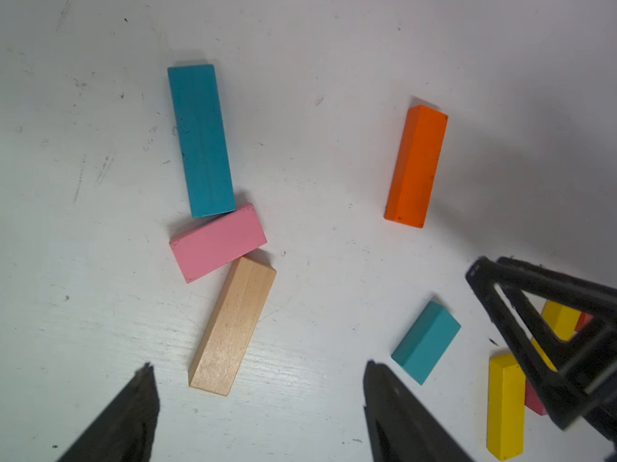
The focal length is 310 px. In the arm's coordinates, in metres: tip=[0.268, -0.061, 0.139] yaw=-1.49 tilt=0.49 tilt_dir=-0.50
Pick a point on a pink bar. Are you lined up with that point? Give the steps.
Pink bar: pixel (211, 246)
Going straight down, the gripper lands at: (218, 274)
Offset right in the picture ≈ -0.005 m
Offset up in the picture ≈ 0.018 m
Picture right, in the arm's axes = (cos(yaw), sin(yaw)) = (cos(-1.49), sin(-1.49)) = (0.081, -0.997)
Picture up, in the arm's axes = (-sin(yaw), cos(yaw)) = (0.997, 0.081)
Move = offset right · picture right + offset up · picture up = -0.005 · (0.081, -0.997) + 0.018 · (0.997, 0.081) = (0.018, 0.006) m
Goal = tip + move = (0.268, -0.061) + (0.018, 0.006) = (0.286, -0.055) m
Length of the move = √(0.018² + 0.006²) = 0.019 m
Lined up (within 0.02 m)? 0.019 < 0.02, so yes
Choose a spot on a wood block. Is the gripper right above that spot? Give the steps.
Wood block: pixel (239, 305)
Going straight down, the gripper lands at: (218, 274)
Offset right in the picture ≈ 0.013 m
Offset up in the picture ≈ -0.021 m
Picture right, in the arm's axes = (cos(yaw), sin(yaw)) = (cos(-1.49), sin(-1.49)) = (0.081, -0.997)
Picture up, in the arm's axes = (-sin(yaw), cos(yaw)) = (0.997, 0.081)
Move = offset right · picture right + offset up · picture up = 0.013 · (0.081, -0.997) + (-0.021) · (0.997, 0.081) = (-0.020, -0.015) m
Goal = tip + move = (0.268, -0.061) + (-0.020, -0.015) = (0.248, -0.076) m
Length of the move = √((-0.020)² + (-0.015)²) = 0.025 m
Lined up (within 0.02 m)? 0.025 ≥ 0.02, so no
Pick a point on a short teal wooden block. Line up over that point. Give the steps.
Short teal wooden block: pixel (430, 336)
Going straight down, the gripper lands at: (218, 274)
Offset right in the picture ≈ 0.177 m
Offset up in the picture ≈ -0.066 m
Picture right, in the arm's axes = (cos(yaw), sin(yaw)) = (cos(-1.49), sin(-1.49)) = (0.081, -0.997)
Picture up, in the arm's axes = (-sin(yaw), cos(yaw)) = (0.997, 0.081)
Move = offset right · picture right + offset up · picture up = 0.177 · (0.081, -0.997) + (-0.066) · (0.997, 0.081) = (-0.051, -0.182) m
Goal = tip + move = (0.268, -0.061) + (-0.051, -0.182) = (0.217, -0.243) m
Length of the move = √((-0.051)² + (-0.182)²) = 0.189 m
Lined up to begin with (within 0.02 m)? 0.189 ≥ 0.02, so no
